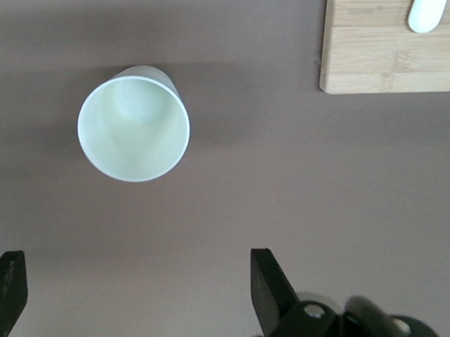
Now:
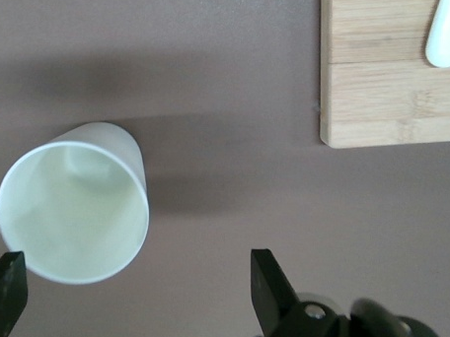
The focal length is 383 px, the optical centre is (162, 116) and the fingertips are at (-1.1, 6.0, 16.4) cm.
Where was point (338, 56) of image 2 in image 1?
[339, 20]
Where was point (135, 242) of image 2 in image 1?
[175, 156]
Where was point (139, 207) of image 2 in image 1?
[179, 131]
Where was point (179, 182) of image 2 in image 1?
[205, 117]
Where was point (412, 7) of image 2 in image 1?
out of view
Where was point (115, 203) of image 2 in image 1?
[159, 129]
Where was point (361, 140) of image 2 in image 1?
[351, 88]
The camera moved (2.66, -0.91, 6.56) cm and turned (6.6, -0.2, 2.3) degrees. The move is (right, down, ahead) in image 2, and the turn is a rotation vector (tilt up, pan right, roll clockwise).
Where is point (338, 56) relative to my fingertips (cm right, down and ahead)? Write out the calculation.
In image 1: (339, 20)
Lens distortion: small
Without the rotation = (339, 20) rotated by (-6.6, 0.2, -2.3) degrees = (334, 59)
Shift in x = 334 - 338 = -4 px, too small to triangulate
Estimated depth ≈ 23.2 cm
Right of the camera = (x - centre x) * depth / focal length = (338 - 162) * 23.2 / 383 = 10.7 cm
Down from the camera = (y - centre y) * depth / focal length = (56 - 116) * 23.2 / 383 = -3.6 cm
Offset = (right, down, depth) - fingertips = (10.7, -3.6, 23.2) - (-1.1, 6.0, 16.4) = (11.8, -9.6, 6.8) cm
Between the fingers? no
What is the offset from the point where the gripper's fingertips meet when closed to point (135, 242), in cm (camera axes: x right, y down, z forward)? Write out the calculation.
In image 1: (175, 156)
Lens distortion: small
Without the rotation = (175, 156) rotated by (-6.6, 0.2, -2.3) degrees = (179, 201)
Shift in x = 179 - 135 = 44 px
Pixels from centre = 179 - 162 = 17 px
Depth = (focal length * move right - pixels from centre * move ahead) / shift = (383 * 2.66 - 17 * 6.56) / 44 = (1018.78 - 111.52) / 44 = 907.26 / 44 = 20.6 cm
Right of the camera = (x - centre x) * depth / focal length = (135 - 162) * 20.6 / 383 = -1.5 cm
Down from the camera = (y - centre y) * depth / focal length = (242 - 116) * 20.6 / 383 = 6.8 cm
Offset = (right, down, depth) - fingertips = (-1.5, 6.8, 20.6) - (-1.1, 6.0, 16.4) = (-0.4, 0.8, 4.2) cm
Between the fingers? no
